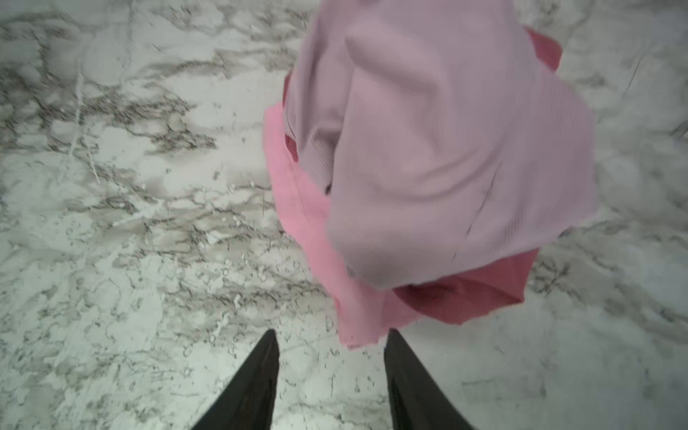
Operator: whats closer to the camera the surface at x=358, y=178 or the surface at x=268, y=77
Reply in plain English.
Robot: That would be the surface at x=358, y=178.
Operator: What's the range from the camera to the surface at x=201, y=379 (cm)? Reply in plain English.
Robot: Depth: 18.0 centimetres.
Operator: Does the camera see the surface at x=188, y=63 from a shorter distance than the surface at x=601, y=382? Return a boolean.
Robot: False
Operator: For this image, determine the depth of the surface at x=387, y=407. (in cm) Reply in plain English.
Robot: Close to 17.1 centimetres.
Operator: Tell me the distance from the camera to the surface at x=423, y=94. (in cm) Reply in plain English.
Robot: Estimated at 12.6 centimetres.
